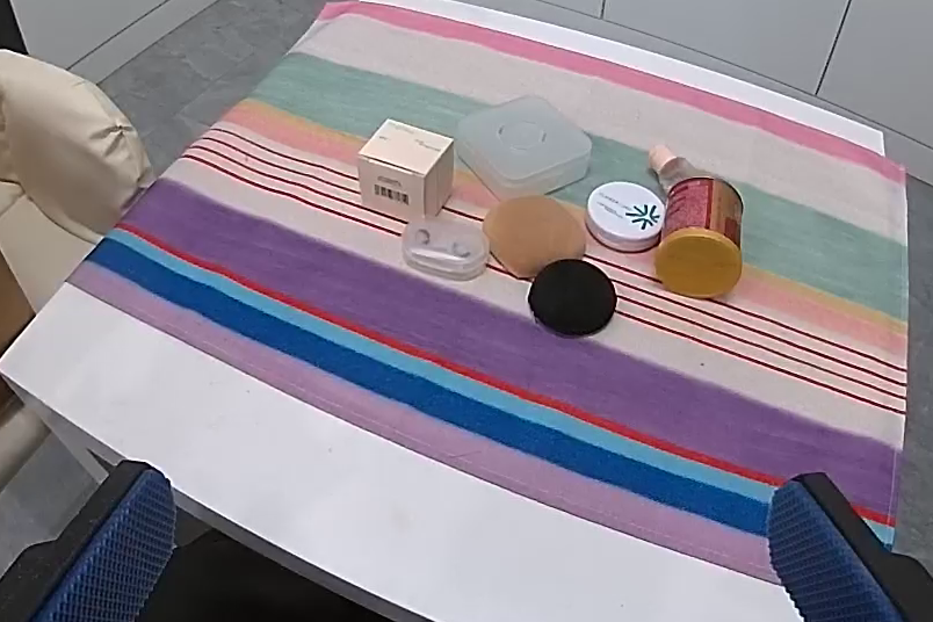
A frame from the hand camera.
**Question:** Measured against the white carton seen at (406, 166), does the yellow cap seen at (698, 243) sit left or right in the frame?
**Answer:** right

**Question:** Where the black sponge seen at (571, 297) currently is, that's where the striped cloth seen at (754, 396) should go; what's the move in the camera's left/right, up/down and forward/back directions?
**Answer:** left by 111 mm, up by 60 mm and forward by 35 mm

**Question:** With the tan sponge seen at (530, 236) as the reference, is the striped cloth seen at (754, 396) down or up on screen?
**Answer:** down

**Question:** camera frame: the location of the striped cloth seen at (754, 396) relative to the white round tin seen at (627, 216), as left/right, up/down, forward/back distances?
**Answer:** right by 65 mm, down by 114 mm and back by 76 mm

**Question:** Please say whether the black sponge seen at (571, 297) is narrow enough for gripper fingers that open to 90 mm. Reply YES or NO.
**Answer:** YES

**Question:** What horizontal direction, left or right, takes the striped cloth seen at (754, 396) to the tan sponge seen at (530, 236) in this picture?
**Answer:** left

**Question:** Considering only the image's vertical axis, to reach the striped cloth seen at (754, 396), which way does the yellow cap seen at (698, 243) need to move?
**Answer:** down

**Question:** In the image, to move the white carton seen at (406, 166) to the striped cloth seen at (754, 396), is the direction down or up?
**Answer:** down

